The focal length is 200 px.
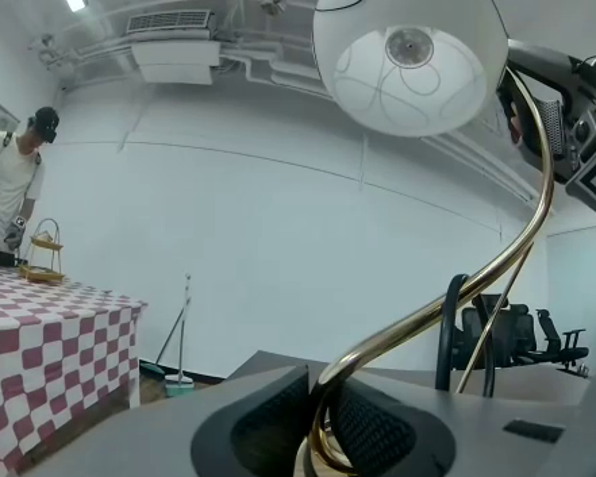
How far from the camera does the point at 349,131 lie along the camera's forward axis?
2.118 metres

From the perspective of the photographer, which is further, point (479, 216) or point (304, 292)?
point (479, 216)

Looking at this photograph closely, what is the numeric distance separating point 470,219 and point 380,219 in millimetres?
1469

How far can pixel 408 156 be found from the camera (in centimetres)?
218.4

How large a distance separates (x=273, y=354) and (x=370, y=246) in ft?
5.052

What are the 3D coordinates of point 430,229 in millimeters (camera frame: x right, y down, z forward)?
(1491, -133, 2029)

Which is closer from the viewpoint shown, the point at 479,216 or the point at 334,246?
the point at 334,246

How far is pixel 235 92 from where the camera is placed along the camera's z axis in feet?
6.684

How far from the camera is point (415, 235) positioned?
78.06 inches

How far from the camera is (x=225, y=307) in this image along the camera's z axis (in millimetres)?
1629

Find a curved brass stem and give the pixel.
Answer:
[426, 314]

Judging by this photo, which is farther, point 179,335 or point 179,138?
point 179,138

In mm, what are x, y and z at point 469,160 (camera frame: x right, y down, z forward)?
(2002, -995, 1882)

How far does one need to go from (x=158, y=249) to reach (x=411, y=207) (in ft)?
8.329

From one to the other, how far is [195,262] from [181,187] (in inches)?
27.98

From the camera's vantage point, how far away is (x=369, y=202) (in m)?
1.981

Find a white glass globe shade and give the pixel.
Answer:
(412,43)

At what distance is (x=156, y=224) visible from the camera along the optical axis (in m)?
1.677

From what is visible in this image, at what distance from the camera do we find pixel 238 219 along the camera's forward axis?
5.845ft
